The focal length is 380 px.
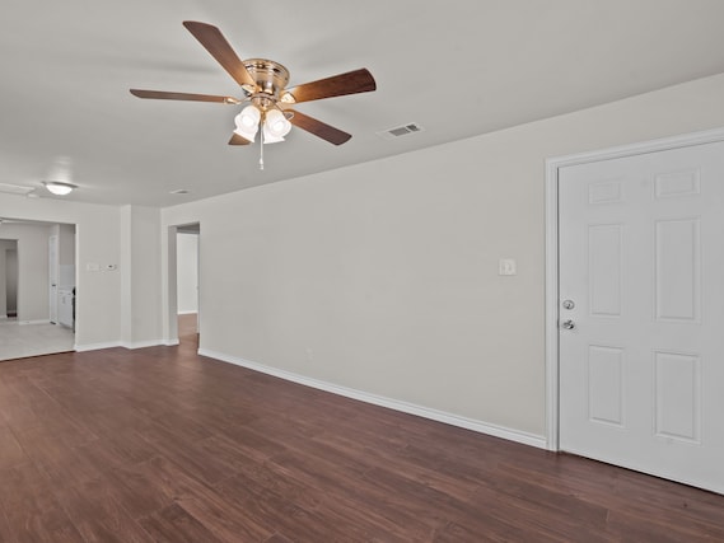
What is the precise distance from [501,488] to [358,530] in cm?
98

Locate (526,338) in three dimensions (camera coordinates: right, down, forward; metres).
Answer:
(1.27, 0.52, 3.01)

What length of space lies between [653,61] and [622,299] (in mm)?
1455

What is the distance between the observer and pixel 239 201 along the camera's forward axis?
17.5 feet

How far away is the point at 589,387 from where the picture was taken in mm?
2799

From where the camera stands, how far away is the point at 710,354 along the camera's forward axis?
2.41 meters

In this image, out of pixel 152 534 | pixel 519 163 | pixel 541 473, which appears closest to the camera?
pixel 152 534

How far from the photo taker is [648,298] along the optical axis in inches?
102

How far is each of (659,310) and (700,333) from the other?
0.23m

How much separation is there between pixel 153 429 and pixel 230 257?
9.14 feet

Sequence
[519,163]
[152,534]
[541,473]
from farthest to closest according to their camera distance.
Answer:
1. [519,163]
2. [541,473]
3. [152,534]

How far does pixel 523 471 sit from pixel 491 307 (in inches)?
46.9

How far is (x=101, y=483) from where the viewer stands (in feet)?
7.65

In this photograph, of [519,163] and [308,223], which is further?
[308,223]

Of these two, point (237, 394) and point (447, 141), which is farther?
point (237, 394)

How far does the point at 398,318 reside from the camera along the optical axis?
370cm

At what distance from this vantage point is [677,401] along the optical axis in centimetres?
250

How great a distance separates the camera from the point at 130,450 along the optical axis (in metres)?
2.77

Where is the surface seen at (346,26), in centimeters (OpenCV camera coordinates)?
(-8, -115, 177)

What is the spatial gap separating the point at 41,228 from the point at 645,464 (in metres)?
12.4

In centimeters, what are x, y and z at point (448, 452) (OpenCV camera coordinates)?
(64, 135, 286)

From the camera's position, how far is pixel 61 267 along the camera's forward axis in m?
8.53

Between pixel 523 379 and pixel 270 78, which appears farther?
pixel 523 379
